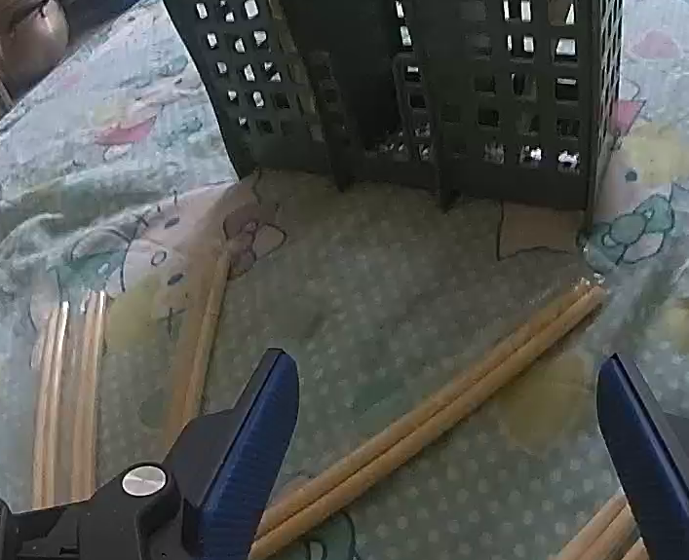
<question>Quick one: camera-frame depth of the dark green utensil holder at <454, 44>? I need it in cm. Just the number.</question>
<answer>18.0</answer>
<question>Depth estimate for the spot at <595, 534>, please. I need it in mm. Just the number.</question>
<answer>135</answer>
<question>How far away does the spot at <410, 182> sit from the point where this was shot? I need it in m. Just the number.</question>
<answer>0.242</answer>
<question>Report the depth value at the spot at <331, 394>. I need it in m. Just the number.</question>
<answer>0.188</answer>
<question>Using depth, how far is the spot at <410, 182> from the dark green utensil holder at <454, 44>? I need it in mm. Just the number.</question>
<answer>72</answer>
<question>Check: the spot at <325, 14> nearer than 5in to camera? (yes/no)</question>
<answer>no</answer>
